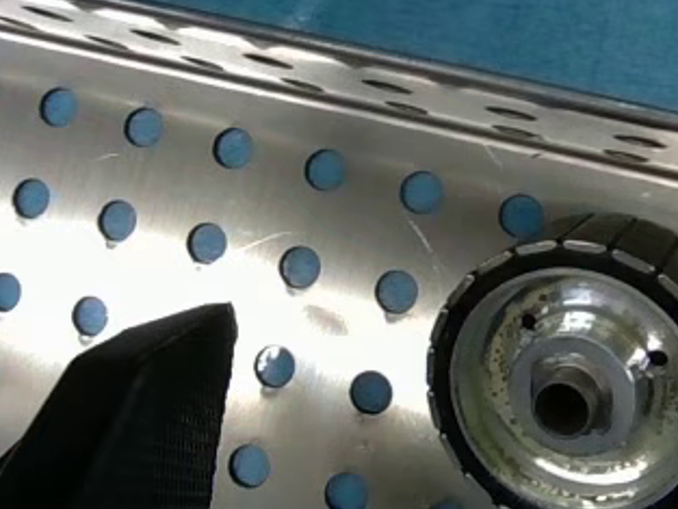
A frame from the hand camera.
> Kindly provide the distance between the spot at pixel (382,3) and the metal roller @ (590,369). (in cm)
That's roughly 5.0 centimetres.
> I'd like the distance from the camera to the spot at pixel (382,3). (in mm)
104 millimetres or so.
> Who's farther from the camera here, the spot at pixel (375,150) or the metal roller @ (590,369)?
The spot at pixel (375,150) is deeper.
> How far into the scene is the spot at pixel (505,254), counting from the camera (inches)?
I'd estimate 3.8 inches.
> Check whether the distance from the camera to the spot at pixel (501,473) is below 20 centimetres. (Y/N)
Y
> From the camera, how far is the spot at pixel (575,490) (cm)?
10.2 centimetres or so.
